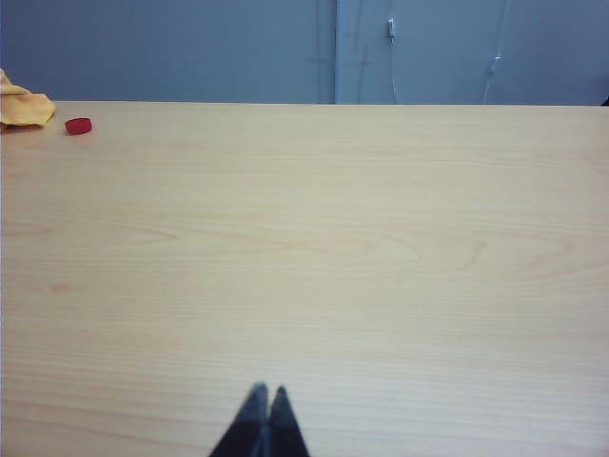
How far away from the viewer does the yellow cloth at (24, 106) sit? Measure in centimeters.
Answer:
61
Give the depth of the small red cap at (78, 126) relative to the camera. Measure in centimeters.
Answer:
59
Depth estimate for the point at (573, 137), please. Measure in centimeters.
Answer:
55
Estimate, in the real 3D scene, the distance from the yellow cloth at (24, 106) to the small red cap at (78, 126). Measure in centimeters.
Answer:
9
